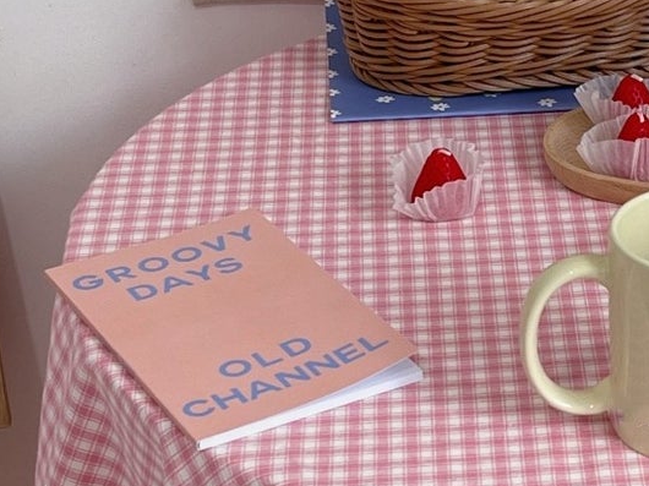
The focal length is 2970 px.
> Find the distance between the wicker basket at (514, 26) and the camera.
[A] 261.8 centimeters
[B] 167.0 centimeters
[B] 167.0 centimeters
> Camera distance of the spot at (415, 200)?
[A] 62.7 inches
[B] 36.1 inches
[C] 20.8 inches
[A] 62.7 inches
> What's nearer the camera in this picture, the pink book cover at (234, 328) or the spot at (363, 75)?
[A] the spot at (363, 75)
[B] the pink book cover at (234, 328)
[B] the pink book cover at (234, 328)
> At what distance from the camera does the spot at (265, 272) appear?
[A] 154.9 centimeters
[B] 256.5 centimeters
[A] 154.9 centimeters
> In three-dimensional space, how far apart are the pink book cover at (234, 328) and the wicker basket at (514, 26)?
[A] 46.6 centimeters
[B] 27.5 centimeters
[B] 27.5 centimeters
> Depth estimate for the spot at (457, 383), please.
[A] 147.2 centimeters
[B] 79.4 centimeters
[A] 147.2 centimeters
